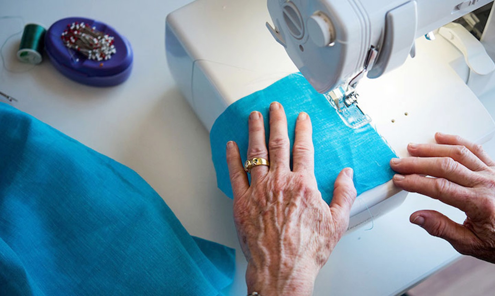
The actual distance between the turquoise blue fabric located at 324,136 and the spool of green thread located at 31,44 is close to 14.5 inches.
The round dial on machine located at 320,29 and the purple pin holder lid located at 84,64 are 13.2 inches apart.
In the depth comparison of point 36,39 and the round dial on machine located at 320,29, the closer one is the round dial on machine located at 320,29.
Between the turquoise blue fabric located at 324,136 and the spool of green thread, the one more in the foreground is the turquoise blue fabric.
As for point 418,140 and the purple pin holder lid, the farther away is the purple pin holder lid.
The Euclidean distance from point 371,22 to point 418,140 measures 6.0 inches.
